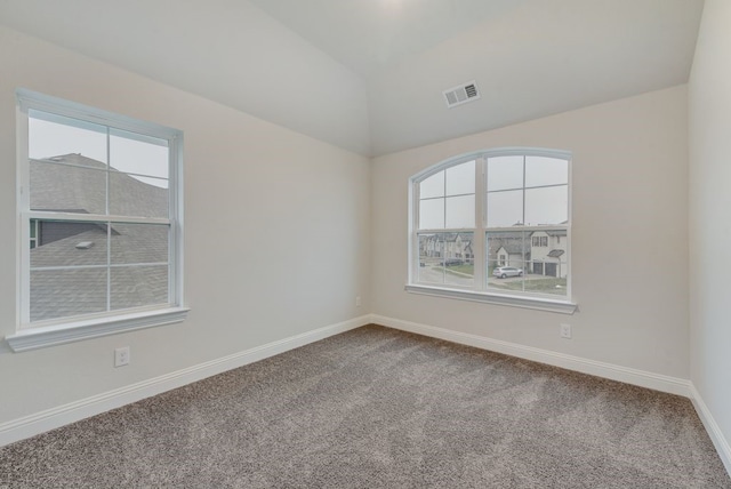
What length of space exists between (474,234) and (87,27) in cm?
333

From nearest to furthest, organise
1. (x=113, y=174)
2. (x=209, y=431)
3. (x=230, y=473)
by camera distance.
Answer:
(x=230, y=473) < (x=209, y=431) < (x=113, y=174)

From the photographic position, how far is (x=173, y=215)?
2.40 meters

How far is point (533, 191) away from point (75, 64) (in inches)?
140

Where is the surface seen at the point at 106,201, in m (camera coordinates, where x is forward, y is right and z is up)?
(2.10, -1.76, 0.29)

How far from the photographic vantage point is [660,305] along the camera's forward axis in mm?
2270

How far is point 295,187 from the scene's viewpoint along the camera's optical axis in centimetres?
314

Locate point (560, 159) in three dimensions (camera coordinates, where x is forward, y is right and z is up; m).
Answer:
(2.78, 1.75, 0.77)

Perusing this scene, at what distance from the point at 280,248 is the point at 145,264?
1.09m

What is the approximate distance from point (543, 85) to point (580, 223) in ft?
3.85

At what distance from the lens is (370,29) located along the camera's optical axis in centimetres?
233

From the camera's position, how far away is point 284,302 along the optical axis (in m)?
3.07

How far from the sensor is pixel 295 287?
3.16 meters

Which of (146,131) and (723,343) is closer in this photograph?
(723,343)

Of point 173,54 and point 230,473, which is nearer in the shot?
point 230,473

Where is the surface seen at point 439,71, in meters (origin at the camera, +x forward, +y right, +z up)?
(2.69, 0.64, 1.51)

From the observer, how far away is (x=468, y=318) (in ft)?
10.6

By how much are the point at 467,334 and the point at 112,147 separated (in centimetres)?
343

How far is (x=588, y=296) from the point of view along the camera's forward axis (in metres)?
2.56

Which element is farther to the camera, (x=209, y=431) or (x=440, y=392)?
(x=440, y=392)

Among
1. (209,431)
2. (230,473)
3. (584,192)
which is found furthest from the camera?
(584,192)

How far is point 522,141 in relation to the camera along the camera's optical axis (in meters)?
2.86

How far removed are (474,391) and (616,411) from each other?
0.86 m
